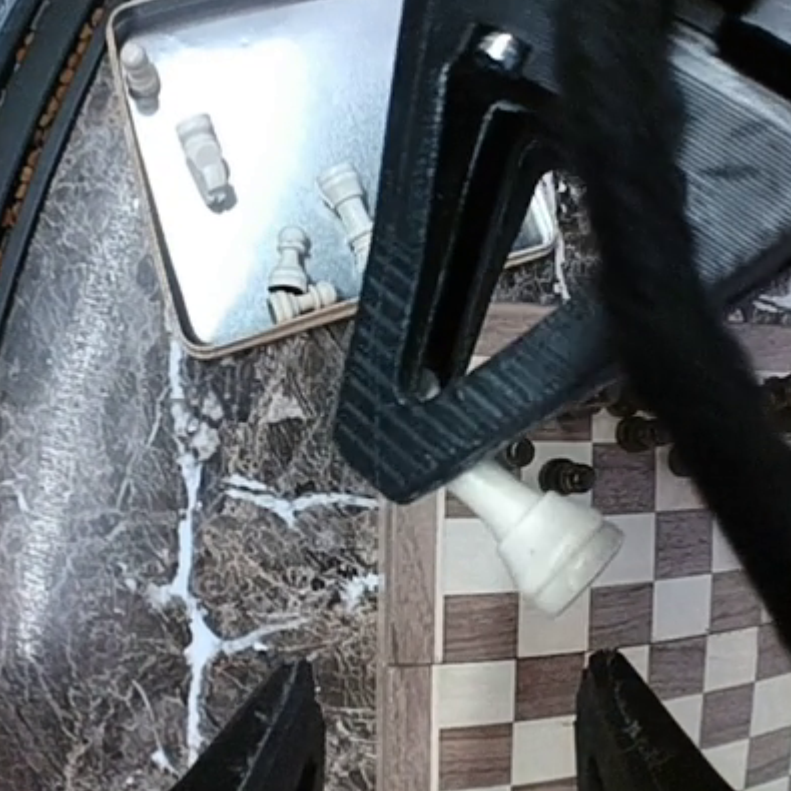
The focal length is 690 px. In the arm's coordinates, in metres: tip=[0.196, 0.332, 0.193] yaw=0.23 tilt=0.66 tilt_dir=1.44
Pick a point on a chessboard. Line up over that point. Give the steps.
Chessboard: at (477, 671)
Spot straight below the gripper: (332, 539)
Error right in the picture ≈ 0.053 m
Error up in the picture ≈ -0.051 m
Picture right, in the arm's axes = (cos(yaw), sin(yaw)) = (cos(0.23), sin(0.23)) = (0.974, 0.228)
Picture up, in the arm's axes = (-sin(yaw), cos(yaw)) = (-0.228, 0.974)
Move = error right · picture right + error up · picture up = 0.053 · (0.974, 0.228) + (-0.051) · (-0.228, 0.974) = (0.063, -0.038) m
Goal = tip + move = (0.196, 0.332) + (0.063, -0.038) = (0.259, 0.294) m
Distance to move = √(0.063² + (-0.038)²) = 0.074 m
Lined up to begin with (within 0.02 m)? 0.074 ≥ 0.02, so no
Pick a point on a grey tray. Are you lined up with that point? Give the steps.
Grey tray: at (281, 55)
Spot straight below the gripper: (332, 539)
Error right in the picture ≈ -0.032 m
Error up in the picture ≈ 0.212 m
Picture right, in the arm's axes = (cos(yaw), sin(yaw)) = (cos(0.23), sin(0.23)) = (0.974, 0.228)
Picture up, in the arm's axes = (-sin(yaw), cos(yaw)) = (-0.228, 0.974)
Move = error right · picture right + error up · picture up = -0.032 · (0.974, 0.228) + 0.212 · (-0.228, 0.974) = (-0.080, 0.199) m
Goal = tip + move = (0.196, 0.332) + (-0.080, 0.199) = (0.116, 0.531) m
Distance to move = √((-0.080)² + 0.199²) = 0.214 m
Lined up (within 0.02 m)? 0.214 ≥ 0.02, so no
